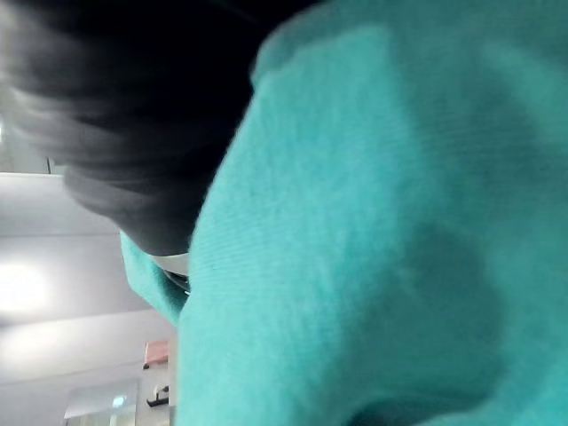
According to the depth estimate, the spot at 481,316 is 4.7 centimeters from the camera.
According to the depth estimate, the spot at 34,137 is 6.4 centimeters from the camera.
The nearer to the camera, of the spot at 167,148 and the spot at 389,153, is the spot at 389,153.
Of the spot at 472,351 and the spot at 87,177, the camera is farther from the spot at 87,177.
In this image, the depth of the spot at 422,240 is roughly 4.3 centimeters.
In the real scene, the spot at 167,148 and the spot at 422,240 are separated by 5.7 centimeters, point to point.
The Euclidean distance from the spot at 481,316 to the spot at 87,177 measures 9.7 centimeters.
